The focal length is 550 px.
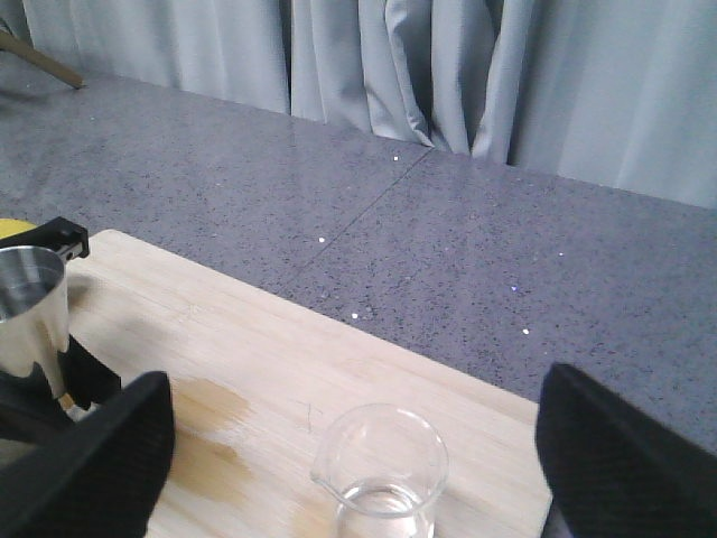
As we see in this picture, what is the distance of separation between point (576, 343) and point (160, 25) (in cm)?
67.7

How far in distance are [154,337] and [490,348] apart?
219mm

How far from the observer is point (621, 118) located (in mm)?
543

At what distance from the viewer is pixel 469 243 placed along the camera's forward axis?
47.5 centimetres

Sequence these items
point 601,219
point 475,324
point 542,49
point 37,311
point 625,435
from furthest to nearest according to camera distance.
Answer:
point 542,49
point 601,219
point 475,324
point 37,311
point 625,435

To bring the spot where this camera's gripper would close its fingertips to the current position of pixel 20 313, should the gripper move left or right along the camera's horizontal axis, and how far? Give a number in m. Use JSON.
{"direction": "left", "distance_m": 0.122}

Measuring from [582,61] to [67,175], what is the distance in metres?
0.532

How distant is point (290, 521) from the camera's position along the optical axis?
0.824ft

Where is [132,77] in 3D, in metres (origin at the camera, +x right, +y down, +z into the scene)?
(-0.341, -0.266, 0.822)

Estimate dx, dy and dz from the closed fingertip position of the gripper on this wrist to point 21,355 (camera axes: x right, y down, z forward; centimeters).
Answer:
(-13.0, 0.6, 9.3)

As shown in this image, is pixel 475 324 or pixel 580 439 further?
pixel 475 324

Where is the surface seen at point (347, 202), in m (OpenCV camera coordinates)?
(-0.014, -0.053, 0.530)

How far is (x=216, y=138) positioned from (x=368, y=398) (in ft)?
1.444

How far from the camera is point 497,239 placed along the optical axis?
18.99 inches

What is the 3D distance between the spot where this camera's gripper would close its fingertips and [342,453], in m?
0.132

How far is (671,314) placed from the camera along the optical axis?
40.2cm

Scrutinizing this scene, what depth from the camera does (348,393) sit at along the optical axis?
31.3cm

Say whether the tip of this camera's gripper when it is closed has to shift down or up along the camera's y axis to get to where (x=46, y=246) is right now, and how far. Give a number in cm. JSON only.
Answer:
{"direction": "up", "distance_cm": 3.8}

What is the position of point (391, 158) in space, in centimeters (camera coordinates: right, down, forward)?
(3.2, -11.0, 61.1)

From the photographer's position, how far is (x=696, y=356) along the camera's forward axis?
0.368m

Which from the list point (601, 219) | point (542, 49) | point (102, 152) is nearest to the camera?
point (601, 219)

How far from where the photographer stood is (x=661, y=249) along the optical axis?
47.2cm

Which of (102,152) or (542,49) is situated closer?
(542,49)

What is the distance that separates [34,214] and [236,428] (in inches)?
13.26

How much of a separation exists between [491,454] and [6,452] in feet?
0.805

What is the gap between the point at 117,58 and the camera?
0.813 m
